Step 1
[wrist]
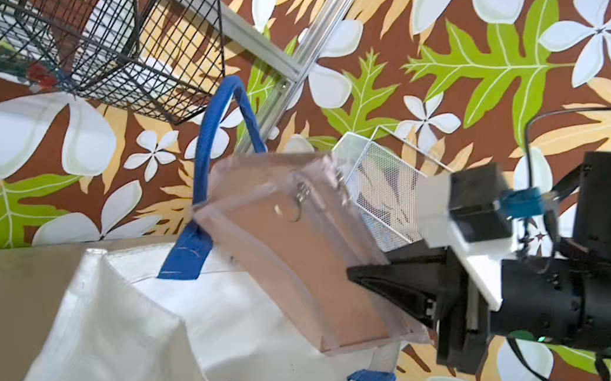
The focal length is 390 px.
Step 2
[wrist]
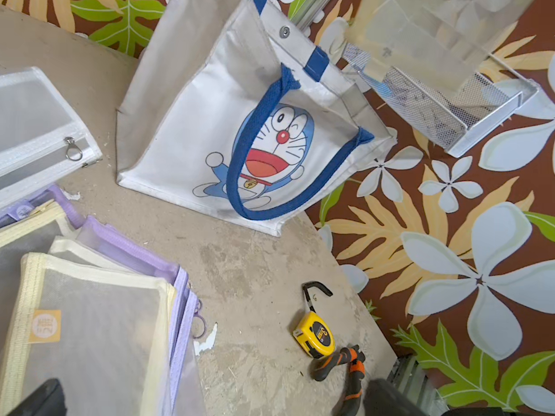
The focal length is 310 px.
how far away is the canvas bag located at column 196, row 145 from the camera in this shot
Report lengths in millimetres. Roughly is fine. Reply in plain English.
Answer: In this image, the depth of the canvas bag located at column 196, row 145 is roughly 359 millimeters.
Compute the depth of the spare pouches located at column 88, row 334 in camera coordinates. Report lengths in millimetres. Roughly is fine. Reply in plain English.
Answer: The camera is separated from the spare pouches located at column 88, row 334 by 194 millimeters.
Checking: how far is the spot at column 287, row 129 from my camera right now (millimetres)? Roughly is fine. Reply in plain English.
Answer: Relative to the camera, the spot at column 287, row 129 sits at a depth of 401 millimeters.
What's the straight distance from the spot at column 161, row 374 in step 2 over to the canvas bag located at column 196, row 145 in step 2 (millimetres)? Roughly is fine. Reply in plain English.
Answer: Measured point to point, the spot at column 161, row 374 in step 2 and the canvas bag located at column 196, row 145 in step 2 are 237 millimeters apart.
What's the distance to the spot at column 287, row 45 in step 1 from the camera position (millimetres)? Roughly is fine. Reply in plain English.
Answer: The distance from the camera to the spot at column 287, row 45 in step 1 is 739 millimeters.
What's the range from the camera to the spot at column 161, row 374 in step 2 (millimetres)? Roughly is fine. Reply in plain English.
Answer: The camera sees the spot at column 161, row 374 in step 2 at a depth of 230 millimeters.
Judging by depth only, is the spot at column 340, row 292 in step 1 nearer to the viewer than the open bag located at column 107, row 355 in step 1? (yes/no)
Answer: no
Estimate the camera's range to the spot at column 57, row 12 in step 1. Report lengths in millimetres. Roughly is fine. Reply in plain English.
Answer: The distance between the lens and the spot at column 57, row 12 in step 1 is 412 millimeters.
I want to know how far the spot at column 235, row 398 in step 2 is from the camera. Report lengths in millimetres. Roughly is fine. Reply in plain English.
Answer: Seen from the camera, the spot at column 235, row 398 in step 2 lies at a depth of 308 millimeters.
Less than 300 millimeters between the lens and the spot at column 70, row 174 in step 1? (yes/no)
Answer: no
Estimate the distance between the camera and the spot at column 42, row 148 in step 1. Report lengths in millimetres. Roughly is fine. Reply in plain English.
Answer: The z-distance from the camera to the spot at column 42, row 148 in step 1 is 489 millimeters.
